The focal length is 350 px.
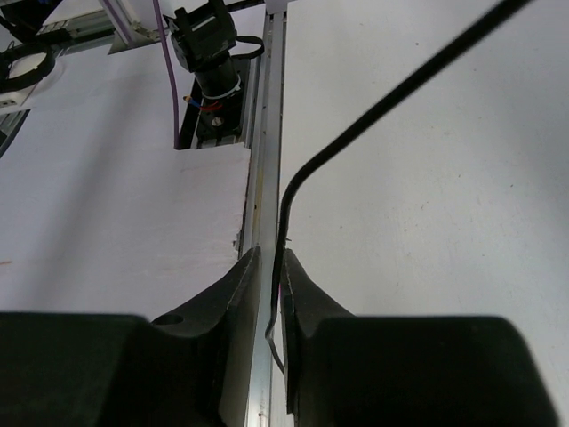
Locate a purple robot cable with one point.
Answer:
[168, 60]

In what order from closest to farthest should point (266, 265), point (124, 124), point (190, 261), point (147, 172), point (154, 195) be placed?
point (266, 265) → point (190, 261) → point (154, 195) → point (147, 172) → point (124, 124)

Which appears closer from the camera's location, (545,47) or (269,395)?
(269,395)

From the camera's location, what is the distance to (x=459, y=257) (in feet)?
1.056

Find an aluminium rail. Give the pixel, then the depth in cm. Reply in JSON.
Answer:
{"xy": [265, 133], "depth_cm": 49.5}

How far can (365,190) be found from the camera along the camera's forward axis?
0.392 metres

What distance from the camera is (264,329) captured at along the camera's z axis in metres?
0.329

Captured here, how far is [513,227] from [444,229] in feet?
0.200

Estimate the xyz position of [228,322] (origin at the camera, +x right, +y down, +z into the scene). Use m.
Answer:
(-0.012, 0.022, 0.075)

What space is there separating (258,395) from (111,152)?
447 millimetres

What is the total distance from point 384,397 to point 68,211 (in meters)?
0.568

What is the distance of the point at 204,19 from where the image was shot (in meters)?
0.442

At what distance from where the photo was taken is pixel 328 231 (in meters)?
0.372

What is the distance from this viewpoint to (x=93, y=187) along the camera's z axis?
0.515 meters

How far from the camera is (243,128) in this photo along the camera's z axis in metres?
0.509

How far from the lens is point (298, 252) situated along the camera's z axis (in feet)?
1.205

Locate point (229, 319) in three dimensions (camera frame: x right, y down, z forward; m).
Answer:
(-0.012, 0.022, 0.076)

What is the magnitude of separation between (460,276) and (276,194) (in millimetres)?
218

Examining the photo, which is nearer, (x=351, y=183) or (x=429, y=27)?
(x=351, y=183)
